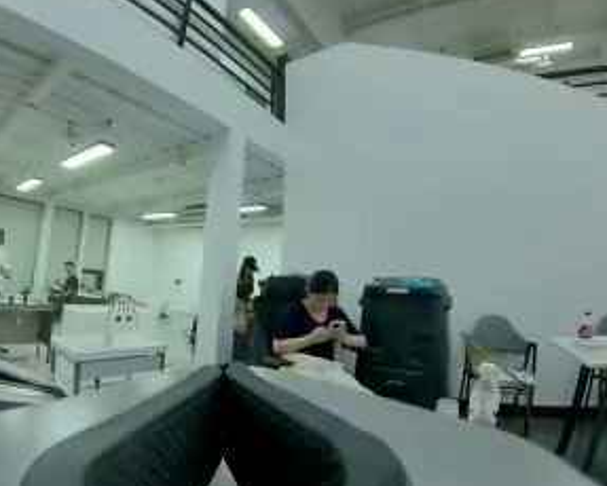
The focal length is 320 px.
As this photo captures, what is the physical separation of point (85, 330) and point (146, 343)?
315.1 cm

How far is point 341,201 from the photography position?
3169 millimetres

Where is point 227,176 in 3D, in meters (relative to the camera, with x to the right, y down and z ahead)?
(-0.640, -0.570, 2.647)

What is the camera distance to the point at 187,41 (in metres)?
2.399

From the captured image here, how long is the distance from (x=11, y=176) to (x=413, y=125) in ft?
19.353

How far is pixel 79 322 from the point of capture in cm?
414.0

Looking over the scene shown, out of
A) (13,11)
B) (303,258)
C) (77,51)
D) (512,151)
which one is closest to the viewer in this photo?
(13,11)

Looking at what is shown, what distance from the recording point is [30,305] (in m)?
2.903

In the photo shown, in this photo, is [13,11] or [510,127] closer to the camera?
[13,11]

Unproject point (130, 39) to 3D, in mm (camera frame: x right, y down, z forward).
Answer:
(-1146, -1424, 1730)

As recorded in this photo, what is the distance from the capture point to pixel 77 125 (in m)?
2.808

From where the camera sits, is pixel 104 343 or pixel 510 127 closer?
pixel 104 343

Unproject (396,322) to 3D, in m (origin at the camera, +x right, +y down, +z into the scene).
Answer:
(0.601, 0.506, 2.089)

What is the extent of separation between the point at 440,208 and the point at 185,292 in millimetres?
4829

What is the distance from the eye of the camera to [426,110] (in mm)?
2888

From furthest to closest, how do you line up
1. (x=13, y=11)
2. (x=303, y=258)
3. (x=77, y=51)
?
(x=303, y=258) → (x=77, y=51) → (x=13, y=11)

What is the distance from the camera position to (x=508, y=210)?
2540mm

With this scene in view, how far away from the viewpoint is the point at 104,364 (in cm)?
166.7

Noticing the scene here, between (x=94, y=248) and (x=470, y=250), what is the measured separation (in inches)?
218.09

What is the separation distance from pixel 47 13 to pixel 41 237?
4.786 m

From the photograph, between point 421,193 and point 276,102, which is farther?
point 276,102

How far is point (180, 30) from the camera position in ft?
7.593

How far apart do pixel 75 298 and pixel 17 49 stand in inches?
176.36
